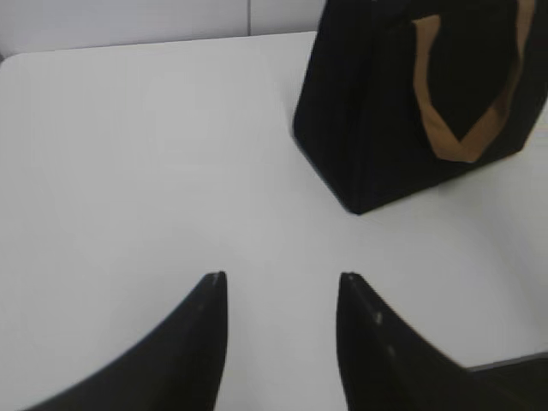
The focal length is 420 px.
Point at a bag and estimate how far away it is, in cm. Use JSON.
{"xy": [425, 90], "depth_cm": 37.2}
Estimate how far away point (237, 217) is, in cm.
44.9
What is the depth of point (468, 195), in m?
0.478
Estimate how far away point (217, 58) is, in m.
0.654
